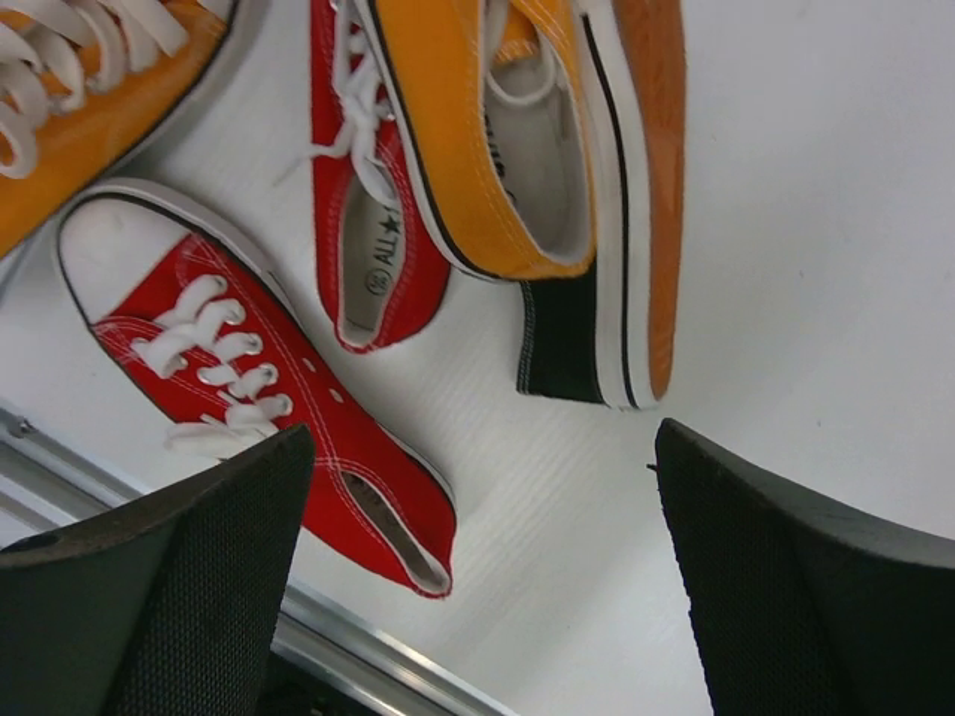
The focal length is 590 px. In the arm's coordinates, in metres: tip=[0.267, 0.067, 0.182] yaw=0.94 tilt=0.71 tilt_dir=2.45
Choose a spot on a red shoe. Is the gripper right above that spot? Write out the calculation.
Red shoe: pixel (176, 294)
Going straight down, the gripper lands at: (465, 342)
Error right in the picture: about -0.133 m
Error up in the picture: about 0.029 m
Picture right, in the arm's axes = (cos(yaw), sin(yaw)) = (cos(0.94), sin(0.94)) = (0.590, 0.808)
Picture up, in the arm's axes = (-sin(yaw), cos(yaw)) = (-0.808, 0.590)
Move = error right * picture right + error up * picture up = -0.133 * (0.590, 0.808) + 0.029 * (-0.808, 0.590) = (-0.102, -0.090) m
New position = tip + move = (0.267, 0.067) + (-0.102, -0.090) = (0.165, -0.023) m
Length of the move = sqrt((-0.102)^2 + (-0.090)^2) = 0.136 m
Lined up (within 0.02 m)? 0.136 >= 0.02, so no
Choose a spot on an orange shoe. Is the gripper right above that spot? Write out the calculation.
Orange shoe: pixel (97, 73)
Going straight down, the gripper lands at: (465, 342)
Error right in the picture: about -0.145 m
Error up in the picture: about 0.117 m
Picture right, in the arm's axes = (cos(yaw), sin(yaw)) = (cos(0.94), sin(0.94)) = (0.590, 0.808)
Picture up, in the arm's axes = (-sin(yaw), cos(yaw)) = (-0.808, 0.590)
Move = error right * picture right + error up * picture up = -0.145 * (0.590, 0.808) + 0.117 * (-0.808, 0.590) = (-0.180, -0.048) m
New position = tip + move = (0.267, 0.067) + (-0.180, -0.048) = (0.087, 0.019) m
Length of the move = sqrt((-0.180)^2 + (-0.048)^2) = 0.186 m
Lined up (within 0.02 m)? 0.186 >= 0.02, so no
